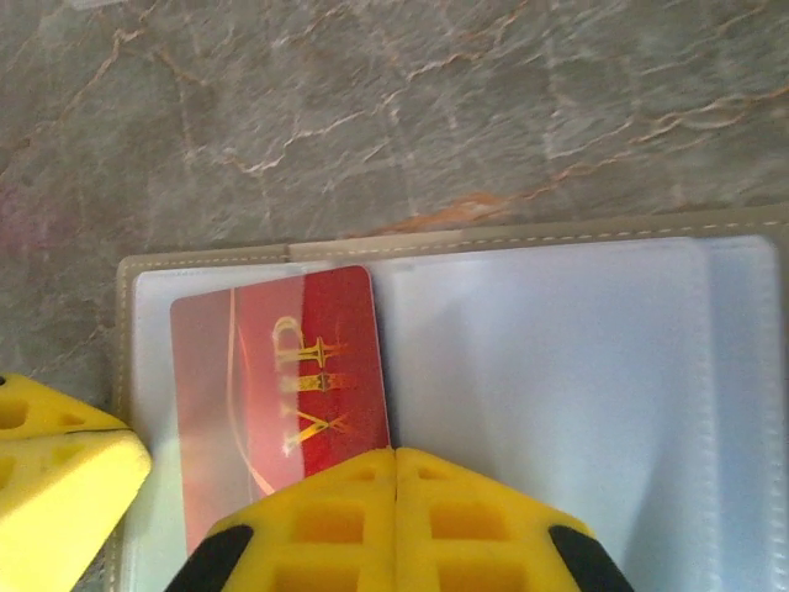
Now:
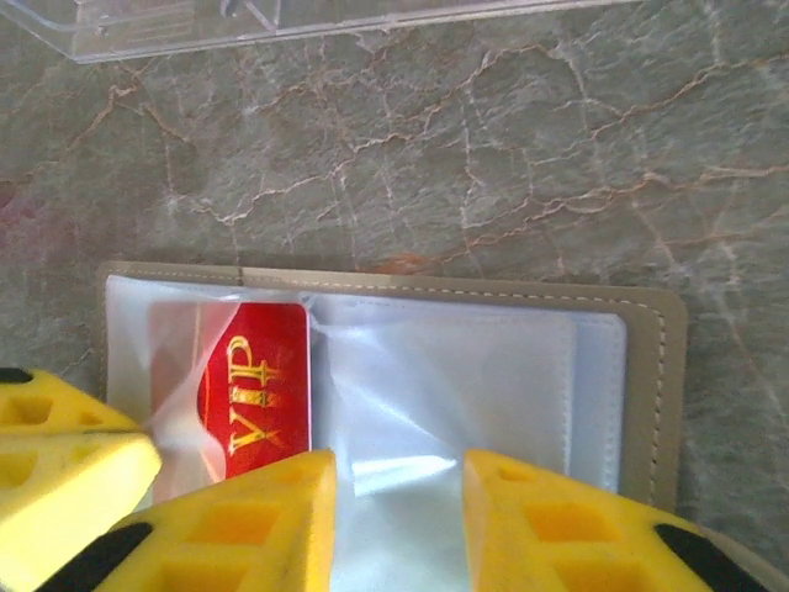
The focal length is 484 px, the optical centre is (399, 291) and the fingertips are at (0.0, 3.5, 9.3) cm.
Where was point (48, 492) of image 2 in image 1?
[32, 496]
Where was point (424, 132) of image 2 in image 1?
[495, 49]
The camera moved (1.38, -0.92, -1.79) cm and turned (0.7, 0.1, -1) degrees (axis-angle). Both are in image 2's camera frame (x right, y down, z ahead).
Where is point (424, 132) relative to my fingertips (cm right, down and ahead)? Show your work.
Match in image 1: (495, 49)
Lens distortion: small
With the camera's turn undone = (495, 49) rotated by (-0.7, -0.1, 1) degrees = (498, 58)
Disparity in x = 498 - 424 = 74 px
Pixels from centre = 498 - 399 = 99 px
Depth = (focal length · move right - pixels from centre · move ahead) / disparity = (484 · 1.38 - 99 · (-1.79)) / 74 = (667.92 - (-177.21)) / 74 = 845.13 / 74 = 11.4 cm
Right of the camera = (x - centre x) · depth / focal length = (424 - 399) · 11.4 / 484 = 0.6 cm
Down from the camera = (y - centre y) · depth / focal length = (132 - 291) · 11.4 / 484 = -3.7 cm
From the fingertips = (right, down, depth) - fingertips = (0.6, -3.7, 11.4) - (0.0, 3.5, 9.3) = (0.6, -7.2, 2.1) cm
Between the fingers? no
